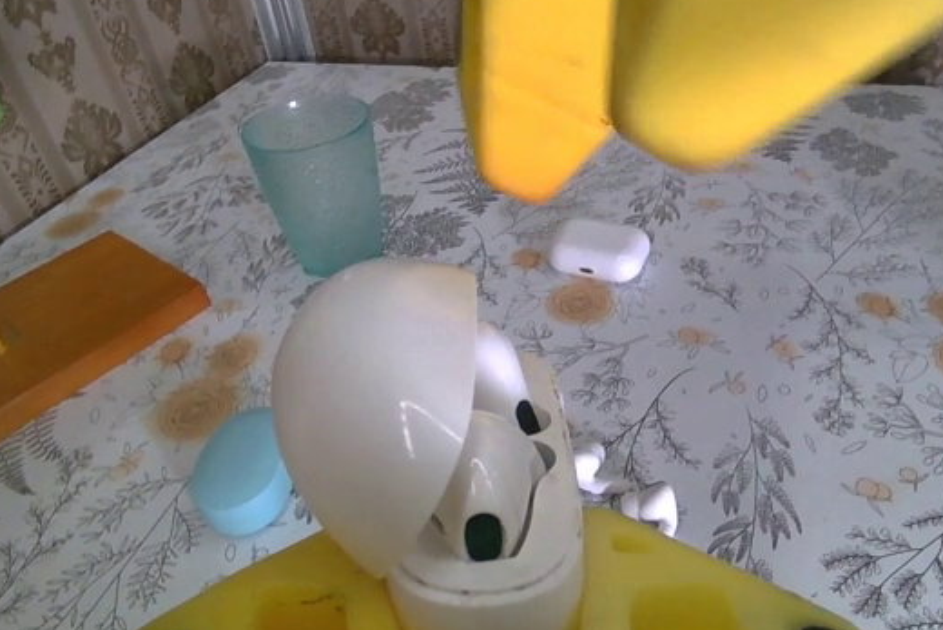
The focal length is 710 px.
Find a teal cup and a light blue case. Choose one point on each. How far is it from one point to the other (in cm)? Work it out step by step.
Teal cup: at (314, 186), depth: about 40.3 cm
Light blue case: at (238, 471), depth: about 30.7 cm
Gap across the image: about 13.9 cm
Depth gap = 40.3 - 30.7 = 9.6 cm
Distance = sqrt(gap across the image^2 + depth gap^2) = sqrt(13.9^2 + 9.6^2) = 16.9 cm
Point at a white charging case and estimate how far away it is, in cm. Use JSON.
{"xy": [486, 600], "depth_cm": 6.2}
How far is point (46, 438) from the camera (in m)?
0.369
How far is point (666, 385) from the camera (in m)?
0.356
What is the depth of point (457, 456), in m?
0.061
